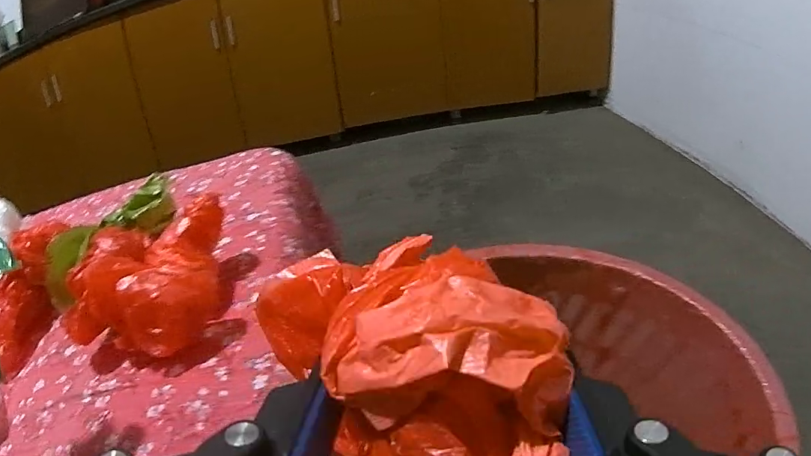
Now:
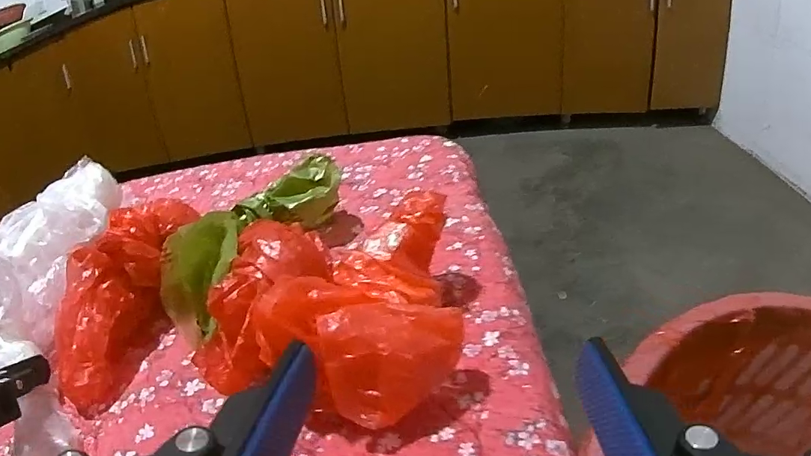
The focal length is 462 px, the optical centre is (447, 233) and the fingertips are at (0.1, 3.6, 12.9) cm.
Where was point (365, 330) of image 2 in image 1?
[144, 286]
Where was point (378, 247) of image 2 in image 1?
[171, 235]
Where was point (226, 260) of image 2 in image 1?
[80, 256]
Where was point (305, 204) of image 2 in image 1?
[144, 213]
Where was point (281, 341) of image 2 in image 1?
[104, 303]
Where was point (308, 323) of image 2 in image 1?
[114, 286]
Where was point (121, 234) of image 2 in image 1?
[20, 248]
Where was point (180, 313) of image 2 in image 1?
[61, 300]
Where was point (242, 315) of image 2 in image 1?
[83, 290]
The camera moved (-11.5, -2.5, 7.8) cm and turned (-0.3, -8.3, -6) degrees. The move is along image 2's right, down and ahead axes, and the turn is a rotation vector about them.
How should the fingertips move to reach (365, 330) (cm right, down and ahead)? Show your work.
Same point in image 1: (144, 286)
Lens distortion: too large to triangulate
Estimated depth ~ 17.5 cm
Right of the camera ~ -3.2 cm
Down from the camera ~ 3.8 cm
From the fingertips = (right, down, depth) - fingertips = (-3.2, 3.8, 17.5) - (0.1, 3.6, 12.9) = (-3.3, 0.2, 4.6) cm
Between the fingers? no
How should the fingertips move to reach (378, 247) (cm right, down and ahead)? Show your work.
Same point in image 1: (171, 235)
Lens distortion: too large to triangulate
Estimated depth ~ 22.4 cm
Right of the camera = (x - centre x) * depth / focal length = (378 - 447) * 22.4 / 462 = -3.3 cm
Down from the camera = (y - centre y) * depth / focal length = (247 - 233) * 22.4 / 462 = 0.7 cm
From the fingertips = (right, down, depth) - fingertips = (-3.3, 0.7, 22.4) - (0.1, 3.6, 12.9) = (-3.4, -2.9, 9.5) cm
Between the fingers? no
